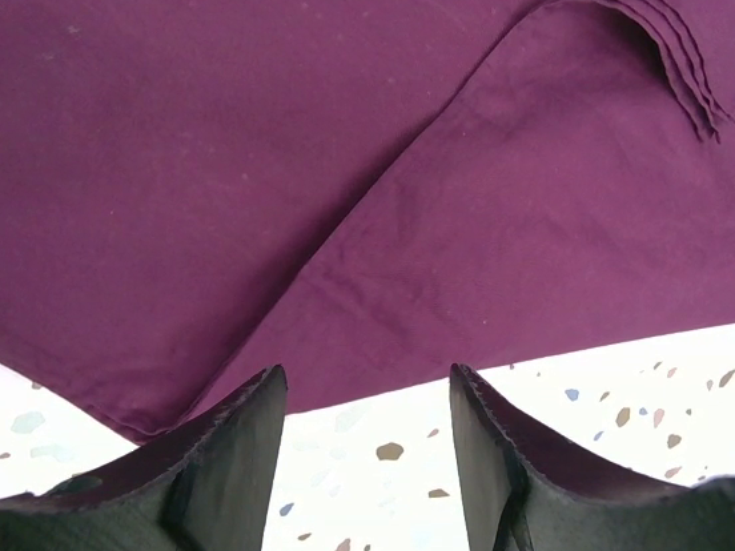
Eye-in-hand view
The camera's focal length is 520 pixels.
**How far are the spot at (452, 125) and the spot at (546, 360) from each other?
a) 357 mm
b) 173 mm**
b

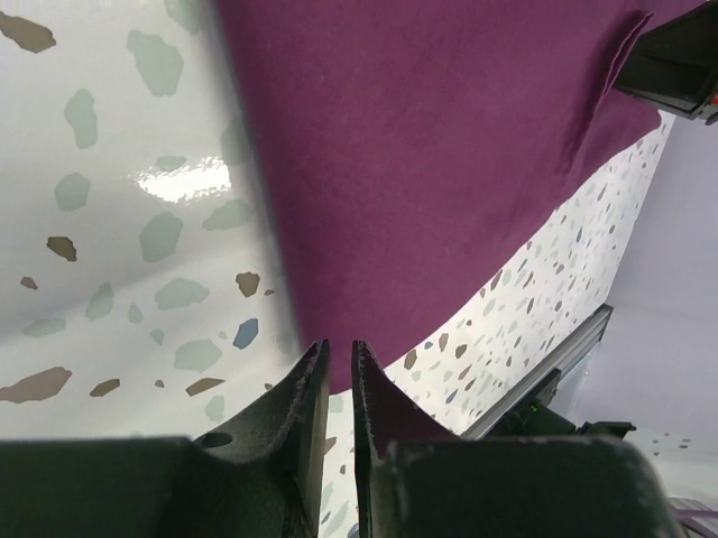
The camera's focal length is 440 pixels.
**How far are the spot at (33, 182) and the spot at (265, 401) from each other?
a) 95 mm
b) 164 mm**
a

